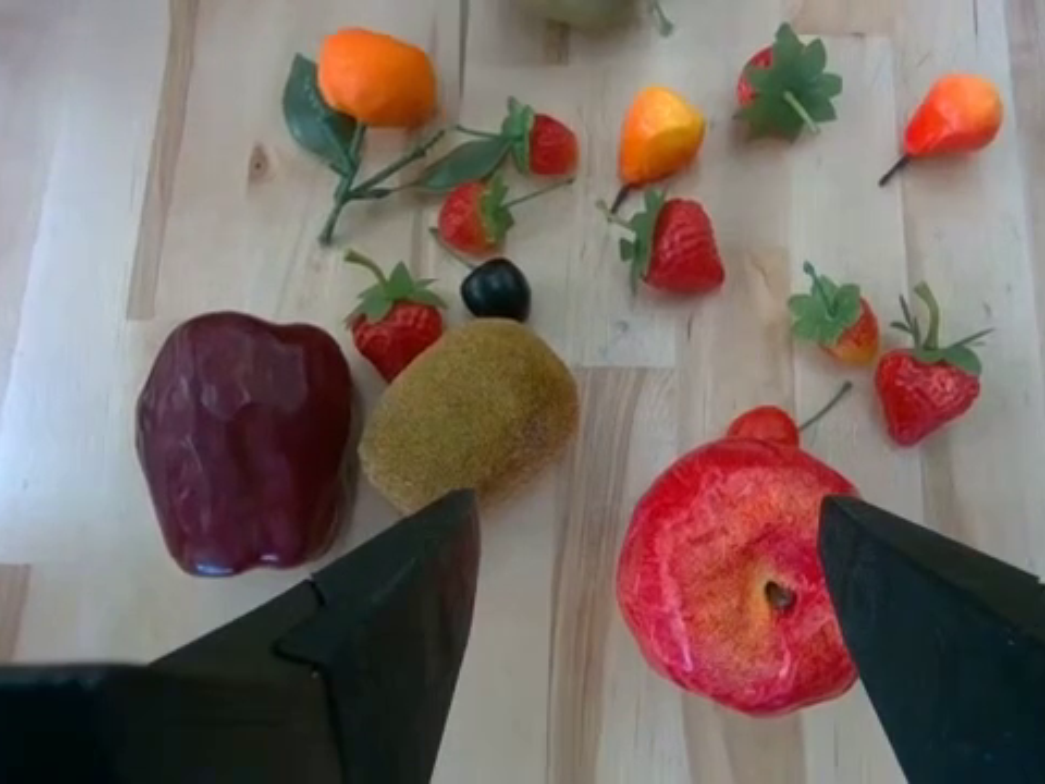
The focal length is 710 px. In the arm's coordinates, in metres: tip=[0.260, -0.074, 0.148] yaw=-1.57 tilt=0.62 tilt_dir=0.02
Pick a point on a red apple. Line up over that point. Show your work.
Red apple: at (736, 571)
Spot straight below the gripper: (631, 555)
Offset right in the picture ≈ 0.027 m
Offset up in the picture ≈ -0.005 m
Picture right, in the arm's axes = (cos(yaw), sin(yaw)) = (cos(-1.57), sin(-1.57)) = (0.001, -1.000)
Picture up, in the arm's axes = (-sin(yaw), cos(yaw)) = (1.000, 0.001)
Move = offset right × picture right + offset up × picture up = 0.027 × (0.001, -1.000) + (-0.005) × (1.000, 0.001) = (-0.005, -0.027) m
Goal = tip + move = (0.260, -0.074) + (-0.005, -0.027) = (0.255, -0.101) m
Length of the move = √((-0.005)² + (-0.027)²) = 0.027 m
Already lined up (within 0.02 m)? 0.027 ≥ 0.02, so no
